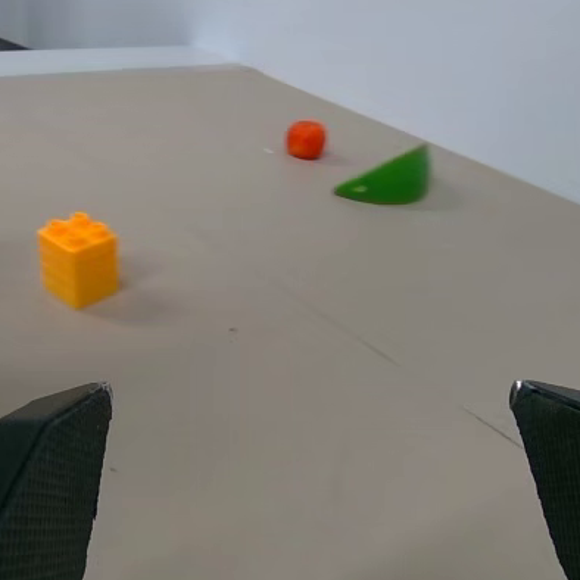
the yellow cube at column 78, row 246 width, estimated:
4 cm.
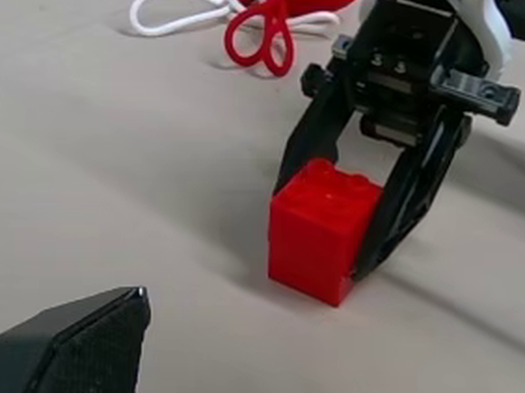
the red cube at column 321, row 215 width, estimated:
3 cm.
